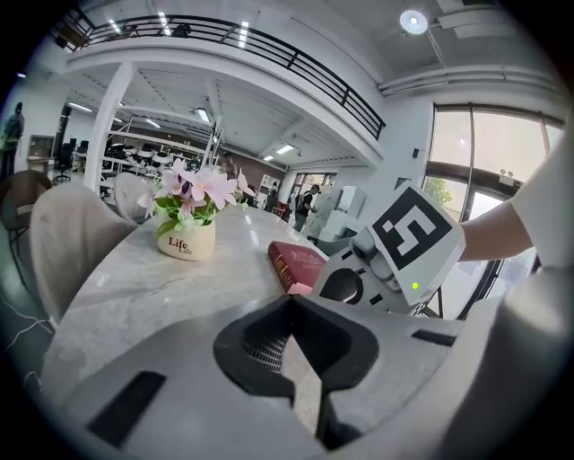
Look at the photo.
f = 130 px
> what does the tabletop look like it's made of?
marble or similar stone
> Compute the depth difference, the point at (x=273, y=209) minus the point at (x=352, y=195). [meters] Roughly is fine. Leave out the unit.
1.9
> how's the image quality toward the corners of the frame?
The corners fade to black from heavy fisheye vignetting.
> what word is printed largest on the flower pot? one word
Life
